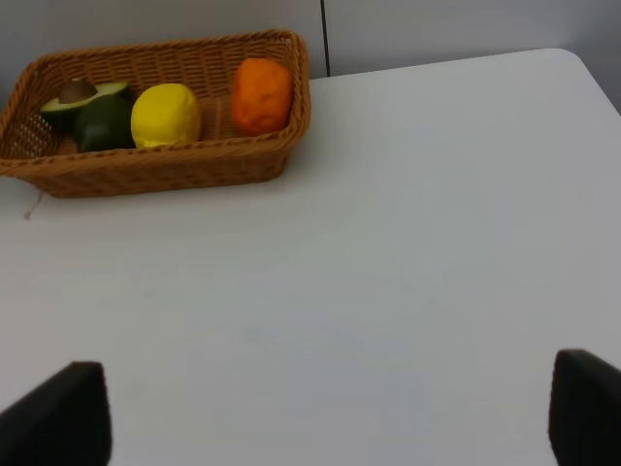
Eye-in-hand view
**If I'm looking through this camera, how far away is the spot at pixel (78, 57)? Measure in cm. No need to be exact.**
64 cm.

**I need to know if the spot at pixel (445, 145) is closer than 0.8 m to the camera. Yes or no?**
Yes.

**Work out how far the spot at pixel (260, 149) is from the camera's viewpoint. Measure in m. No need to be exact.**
0.49 m.

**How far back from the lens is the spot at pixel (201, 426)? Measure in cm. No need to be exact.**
40 cm.

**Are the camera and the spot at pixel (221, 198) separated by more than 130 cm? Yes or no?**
No.

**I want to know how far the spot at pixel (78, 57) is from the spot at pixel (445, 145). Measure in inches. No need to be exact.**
16 in.

